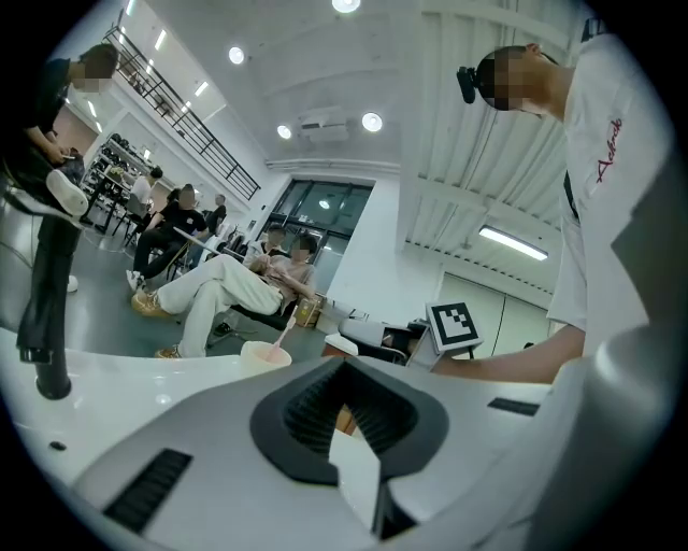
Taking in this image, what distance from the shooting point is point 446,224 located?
240.8 centimetres

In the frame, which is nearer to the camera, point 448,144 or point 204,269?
point 204,269

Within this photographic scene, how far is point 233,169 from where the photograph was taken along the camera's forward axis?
4303mm

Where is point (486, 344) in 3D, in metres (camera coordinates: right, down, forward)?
(3.142, 1.573, 2.689)

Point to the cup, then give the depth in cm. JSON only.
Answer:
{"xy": [266, 356], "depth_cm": 25.9}

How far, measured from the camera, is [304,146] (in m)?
4.849

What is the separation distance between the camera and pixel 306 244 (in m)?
1.374

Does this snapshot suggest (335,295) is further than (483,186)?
Yes

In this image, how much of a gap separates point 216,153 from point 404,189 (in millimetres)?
5595

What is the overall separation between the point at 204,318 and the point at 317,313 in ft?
8.838

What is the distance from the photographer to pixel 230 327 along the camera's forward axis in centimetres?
130.1

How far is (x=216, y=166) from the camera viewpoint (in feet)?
12.220

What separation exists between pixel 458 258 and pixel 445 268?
408 mm

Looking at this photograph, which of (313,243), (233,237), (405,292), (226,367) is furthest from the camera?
(233,237)

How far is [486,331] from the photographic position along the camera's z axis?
2.770 m

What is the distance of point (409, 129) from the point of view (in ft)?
3.713

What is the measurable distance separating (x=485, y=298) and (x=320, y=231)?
182.63 inches

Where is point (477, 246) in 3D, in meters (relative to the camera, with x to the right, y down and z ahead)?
(2.533, -0.492, 2.511)
